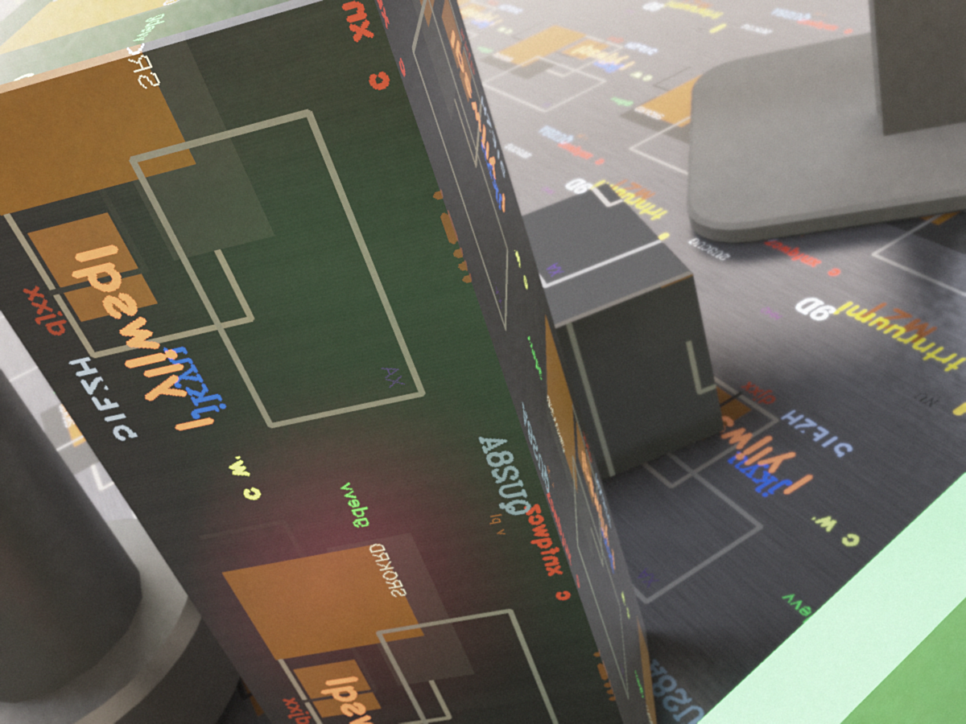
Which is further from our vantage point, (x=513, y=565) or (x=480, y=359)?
(x=513, y=565)

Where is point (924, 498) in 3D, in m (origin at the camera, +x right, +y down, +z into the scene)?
(0.125, 0.039, 0.303)

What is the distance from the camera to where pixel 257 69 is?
13.2 centimetres

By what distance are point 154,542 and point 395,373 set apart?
5.7 cm

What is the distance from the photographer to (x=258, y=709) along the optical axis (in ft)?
1.018

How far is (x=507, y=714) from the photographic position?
20.8 cm

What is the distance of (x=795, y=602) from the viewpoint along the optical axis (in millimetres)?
287

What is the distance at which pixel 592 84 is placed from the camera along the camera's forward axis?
0.608 metres

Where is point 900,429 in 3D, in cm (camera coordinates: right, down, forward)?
(12.8, 2.1, 32.7)

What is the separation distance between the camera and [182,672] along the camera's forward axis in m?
0.293

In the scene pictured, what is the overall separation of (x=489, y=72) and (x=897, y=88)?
0.294 meters

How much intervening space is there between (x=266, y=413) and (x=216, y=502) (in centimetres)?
2.2

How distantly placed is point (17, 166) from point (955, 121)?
0.402 meters

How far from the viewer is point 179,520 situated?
0.179 meters

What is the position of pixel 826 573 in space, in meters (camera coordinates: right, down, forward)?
(0.094, 0.058, 0.292)

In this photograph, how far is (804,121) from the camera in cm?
48.1

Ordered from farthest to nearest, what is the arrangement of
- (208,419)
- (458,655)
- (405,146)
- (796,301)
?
(796,301) > (458,655) > (208,419) > (405,146)

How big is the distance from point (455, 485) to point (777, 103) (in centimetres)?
38.6

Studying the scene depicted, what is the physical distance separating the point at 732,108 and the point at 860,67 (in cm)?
6.2

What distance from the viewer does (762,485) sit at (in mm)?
324

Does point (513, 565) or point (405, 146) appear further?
point (513, 565)

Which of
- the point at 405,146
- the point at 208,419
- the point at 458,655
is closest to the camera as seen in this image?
the point at 405,146

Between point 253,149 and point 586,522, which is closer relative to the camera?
point 253,149
